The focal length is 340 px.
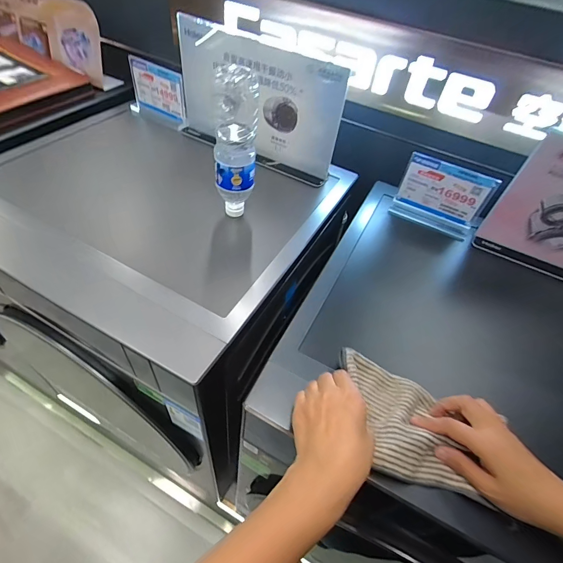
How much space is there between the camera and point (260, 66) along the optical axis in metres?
0.63

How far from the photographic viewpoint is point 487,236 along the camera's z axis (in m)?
0.68

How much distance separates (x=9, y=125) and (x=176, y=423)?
0.69 meters

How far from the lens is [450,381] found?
90.8 cm

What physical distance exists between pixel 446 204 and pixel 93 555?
1.49m

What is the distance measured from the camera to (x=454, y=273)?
69.8 cm

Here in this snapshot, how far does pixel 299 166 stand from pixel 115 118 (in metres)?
0.48

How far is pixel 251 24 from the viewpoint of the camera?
76.1 cm

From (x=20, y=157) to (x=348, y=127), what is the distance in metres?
0.72

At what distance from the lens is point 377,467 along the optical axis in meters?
0.35

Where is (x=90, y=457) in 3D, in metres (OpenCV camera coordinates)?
(-0.722, 0.667, 1.297)

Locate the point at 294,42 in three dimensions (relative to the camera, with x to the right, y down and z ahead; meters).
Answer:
(0.028, -0.515, 0.741)

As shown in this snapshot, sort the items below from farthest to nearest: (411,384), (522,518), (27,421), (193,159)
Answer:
(27,421) > (193,159) > (411,384) > (522,518)

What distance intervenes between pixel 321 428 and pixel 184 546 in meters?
1.17

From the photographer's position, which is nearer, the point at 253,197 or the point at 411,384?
the point at 411,384

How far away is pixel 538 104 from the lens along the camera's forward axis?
629 millimetres

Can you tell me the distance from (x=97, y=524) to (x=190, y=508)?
1.015ft

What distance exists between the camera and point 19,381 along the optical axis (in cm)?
150.9

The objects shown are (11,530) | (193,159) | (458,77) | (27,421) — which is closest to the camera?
(458,77)

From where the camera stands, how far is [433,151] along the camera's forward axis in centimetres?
76.3

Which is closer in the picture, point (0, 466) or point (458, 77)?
point (458, 77)

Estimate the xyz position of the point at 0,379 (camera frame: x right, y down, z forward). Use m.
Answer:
(-1.249, 0.437, 1.525)

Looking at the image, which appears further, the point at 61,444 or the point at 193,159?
the point at 61,444
